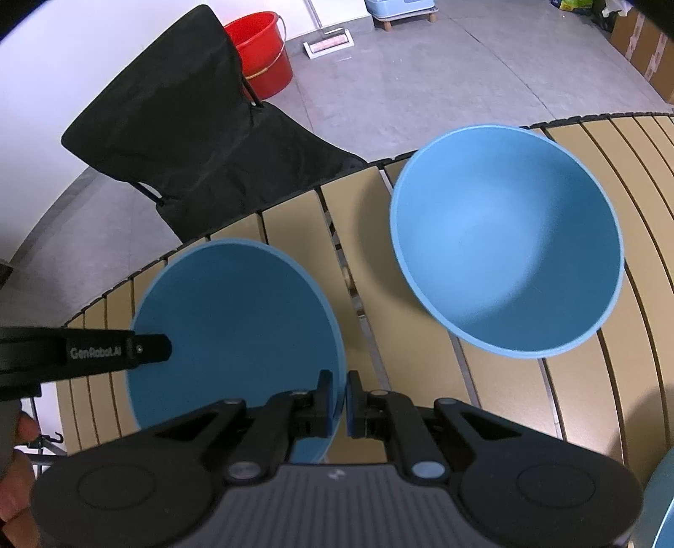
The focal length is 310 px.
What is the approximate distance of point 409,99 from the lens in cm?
82.6

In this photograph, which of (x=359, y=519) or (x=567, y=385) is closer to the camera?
(x=359, y=519)

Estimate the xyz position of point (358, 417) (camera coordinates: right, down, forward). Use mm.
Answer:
(6, 35, 93)

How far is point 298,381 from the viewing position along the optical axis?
175 millimetres

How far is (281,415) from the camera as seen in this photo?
0.081 meters

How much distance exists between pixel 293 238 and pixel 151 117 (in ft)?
1.446

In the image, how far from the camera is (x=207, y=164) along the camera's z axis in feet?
1.898

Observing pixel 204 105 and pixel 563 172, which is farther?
pixel 204 105

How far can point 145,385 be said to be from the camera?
0.520 ft

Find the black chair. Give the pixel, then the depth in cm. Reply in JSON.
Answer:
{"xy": [189, 126], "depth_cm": 48.6}

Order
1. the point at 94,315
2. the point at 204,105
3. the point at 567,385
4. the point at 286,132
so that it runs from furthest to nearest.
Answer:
the point at 286,132 → the point at 204,105 → the point at 94,315 → the point at 567,385

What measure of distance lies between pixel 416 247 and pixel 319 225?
0.321 feet

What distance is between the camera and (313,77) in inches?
37.34

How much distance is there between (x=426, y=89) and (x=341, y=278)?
0.947 m

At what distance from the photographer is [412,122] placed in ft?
2.630

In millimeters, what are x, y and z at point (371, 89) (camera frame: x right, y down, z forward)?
(112, -728, 871)

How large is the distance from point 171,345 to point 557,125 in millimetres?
392

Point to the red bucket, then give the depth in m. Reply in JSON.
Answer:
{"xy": [266, 50], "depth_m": 0.758}

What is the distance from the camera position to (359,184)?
25.3 cm
